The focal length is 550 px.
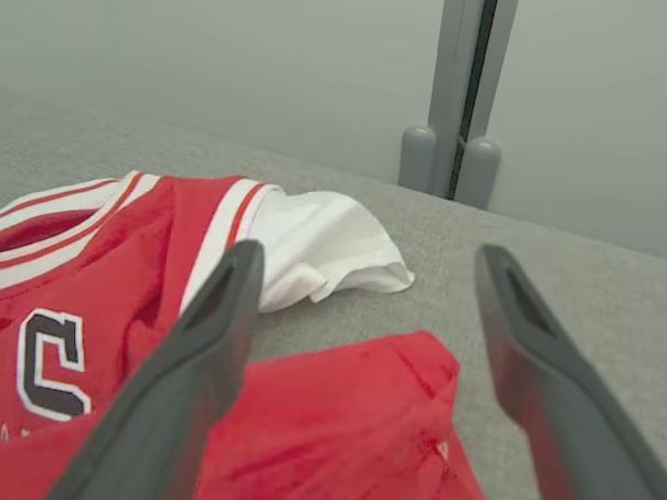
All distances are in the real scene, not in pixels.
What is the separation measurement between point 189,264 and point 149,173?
5.40 inches

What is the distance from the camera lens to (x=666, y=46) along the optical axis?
0.43 m

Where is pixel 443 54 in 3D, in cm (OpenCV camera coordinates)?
(10.9, -19.5, 52.3)

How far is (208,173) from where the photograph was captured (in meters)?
0.34

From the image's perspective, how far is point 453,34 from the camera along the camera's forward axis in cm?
50.7

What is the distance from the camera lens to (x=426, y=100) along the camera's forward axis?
563 mm

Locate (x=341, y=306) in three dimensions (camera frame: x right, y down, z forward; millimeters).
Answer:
(4, 25, 247)

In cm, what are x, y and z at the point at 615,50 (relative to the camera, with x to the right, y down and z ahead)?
(25.1, -17.8, 45.3)

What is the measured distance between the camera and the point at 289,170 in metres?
0.35

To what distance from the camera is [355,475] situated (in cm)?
15.4

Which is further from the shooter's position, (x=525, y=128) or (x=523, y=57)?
(x=525, y=128)

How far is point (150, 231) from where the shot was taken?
0.757ft

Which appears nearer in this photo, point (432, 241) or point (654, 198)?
point (432, 241)

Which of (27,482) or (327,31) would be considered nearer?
(27,482)

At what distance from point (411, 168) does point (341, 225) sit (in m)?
0.40

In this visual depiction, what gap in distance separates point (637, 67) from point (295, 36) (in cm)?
34.2

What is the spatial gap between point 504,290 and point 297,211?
154mm

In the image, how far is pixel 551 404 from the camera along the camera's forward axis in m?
0.07

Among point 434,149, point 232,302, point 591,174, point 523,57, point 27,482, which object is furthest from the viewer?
point 434,149

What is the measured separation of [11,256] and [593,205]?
0.53 m

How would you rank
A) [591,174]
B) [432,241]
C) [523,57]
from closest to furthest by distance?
1. [432,241]
2. [523,57]
3. [591,174]

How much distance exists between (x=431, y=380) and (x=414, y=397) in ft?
0.03

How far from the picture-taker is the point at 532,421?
7.8 cm
